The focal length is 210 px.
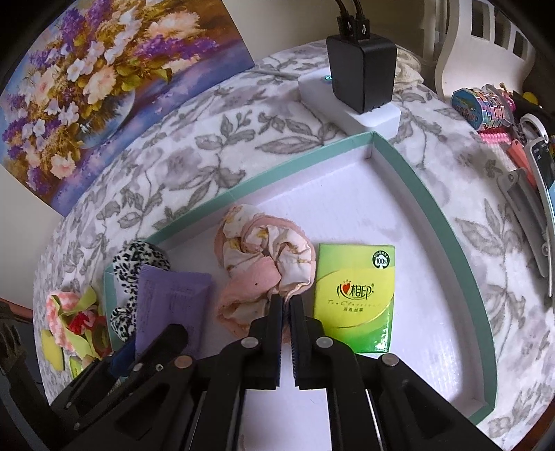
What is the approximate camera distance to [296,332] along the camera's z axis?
0.290 ft

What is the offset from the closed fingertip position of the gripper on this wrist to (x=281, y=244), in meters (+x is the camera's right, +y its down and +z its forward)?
(-0.001, -0.036, 0.002)

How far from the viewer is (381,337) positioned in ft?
0.33

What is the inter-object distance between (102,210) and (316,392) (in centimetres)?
37.1

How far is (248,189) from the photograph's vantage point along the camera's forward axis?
158mm

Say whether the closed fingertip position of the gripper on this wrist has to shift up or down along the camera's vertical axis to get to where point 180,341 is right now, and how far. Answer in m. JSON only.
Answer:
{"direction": "down", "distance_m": 0.031}

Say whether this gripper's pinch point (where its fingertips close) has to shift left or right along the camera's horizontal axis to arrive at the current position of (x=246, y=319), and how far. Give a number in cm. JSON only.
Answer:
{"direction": "left", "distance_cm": 2.3}

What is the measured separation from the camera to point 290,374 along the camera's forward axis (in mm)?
128

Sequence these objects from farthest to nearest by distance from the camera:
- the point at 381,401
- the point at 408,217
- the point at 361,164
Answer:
the point at 361,164 → the point at 408,217 → the point at 381,401

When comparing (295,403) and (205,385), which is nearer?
(205,385)

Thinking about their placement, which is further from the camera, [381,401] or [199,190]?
[199,190]

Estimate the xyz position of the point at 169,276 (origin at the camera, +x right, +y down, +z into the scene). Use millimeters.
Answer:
(-86, 25, 147)

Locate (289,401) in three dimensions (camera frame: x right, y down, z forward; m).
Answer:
(0.006, 0.112, 0.121)

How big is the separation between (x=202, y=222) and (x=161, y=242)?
46mm

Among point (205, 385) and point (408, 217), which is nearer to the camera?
point (205, 385)

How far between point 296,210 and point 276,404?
0.15 meters

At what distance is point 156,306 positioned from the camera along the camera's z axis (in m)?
0.13

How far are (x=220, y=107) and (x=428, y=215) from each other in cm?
28.4

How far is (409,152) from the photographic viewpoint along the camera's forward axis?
0.16m

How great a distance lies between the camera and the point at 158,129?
283 millimetres

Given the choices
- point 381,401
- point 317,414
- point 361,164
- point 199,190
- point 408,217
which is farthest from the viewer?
point 199,190

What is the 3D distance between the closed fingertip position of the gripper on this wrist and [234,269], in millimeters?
39

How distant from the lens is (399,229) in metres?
0.14

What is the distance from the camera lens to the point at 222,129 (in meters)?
0.22

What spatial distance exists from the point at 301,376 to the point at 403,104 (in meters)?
0.27

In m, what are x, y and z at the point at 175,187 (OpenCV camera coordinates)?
(-0.121, -0.065, 0.215)

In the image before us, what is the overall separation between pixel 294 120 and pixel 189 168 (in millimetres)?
128
